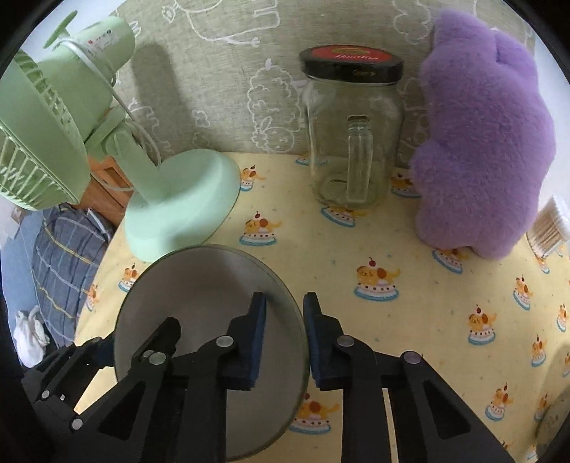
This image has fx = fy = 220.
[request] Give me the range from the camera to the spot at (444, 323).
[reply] 13.5 centimetres
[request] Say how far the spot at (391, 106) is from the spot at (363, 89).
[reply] 2.5 centimetres
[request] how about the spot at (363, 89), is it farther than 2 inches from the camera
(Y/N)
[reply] Y
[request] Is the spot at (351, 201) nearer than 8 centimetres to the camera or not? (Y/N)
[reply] N
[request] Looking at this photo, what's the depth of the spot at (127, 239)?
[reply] 23.2 centimetres
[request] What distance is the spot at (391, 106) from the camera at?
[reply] 10.9 centimetres
